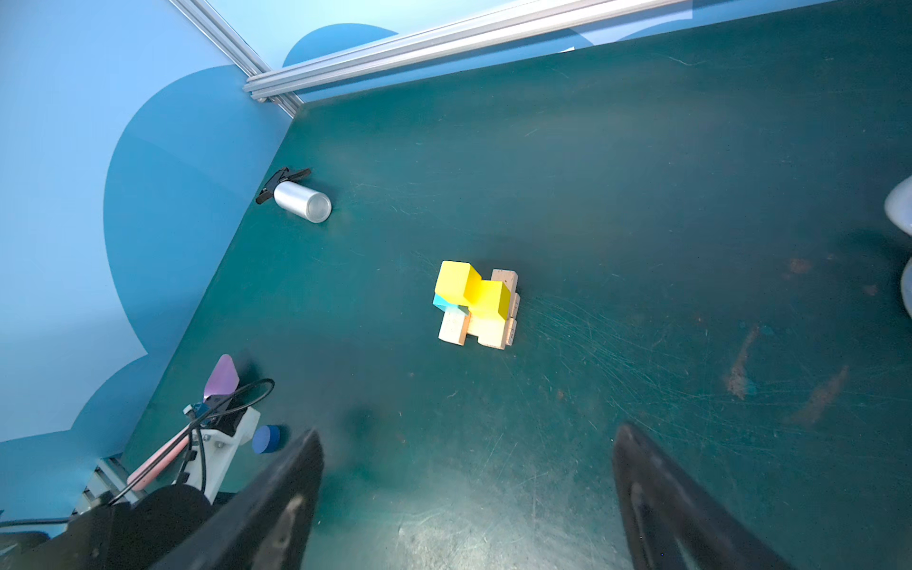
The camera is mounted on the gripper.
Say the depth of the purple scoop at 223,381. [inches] 18 inches
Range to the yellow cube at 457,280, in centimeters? 29 centimeters
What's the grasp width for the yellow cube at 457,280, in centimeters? 4 centimeters
